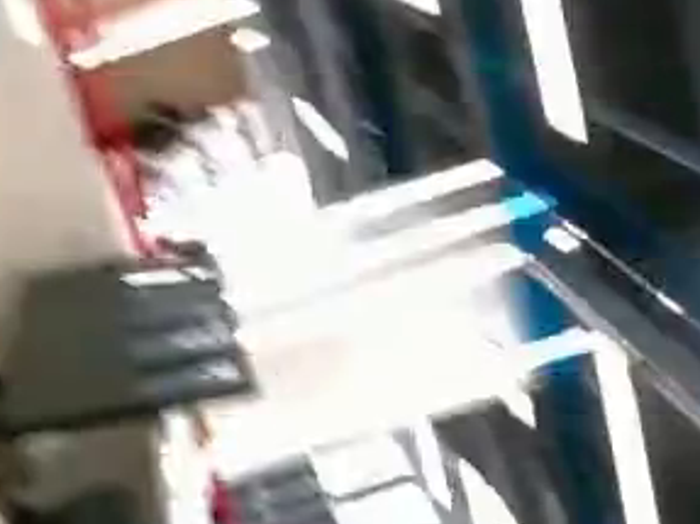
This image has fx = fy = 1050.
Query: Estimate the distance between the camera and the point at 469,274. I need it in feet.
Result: Approx. 14.9 ft
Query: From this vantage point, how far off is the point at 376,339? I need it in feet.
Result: Approx. 14.8 ft
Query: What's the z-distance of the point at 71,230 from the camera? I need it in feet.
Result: Approx. 5.1 ft
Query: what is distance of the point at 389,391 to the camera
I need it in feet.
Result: Approx. 15.0 ft
